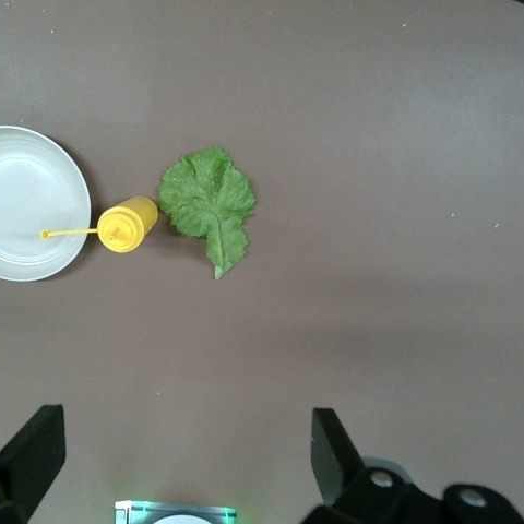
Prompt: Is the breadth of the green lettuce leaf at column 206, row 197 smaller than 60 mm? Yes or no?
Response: no

